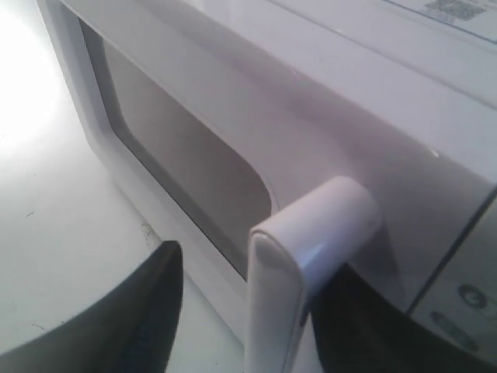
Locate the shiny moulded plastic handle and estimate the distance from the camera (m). (x=311, y=234), 0.09 meters
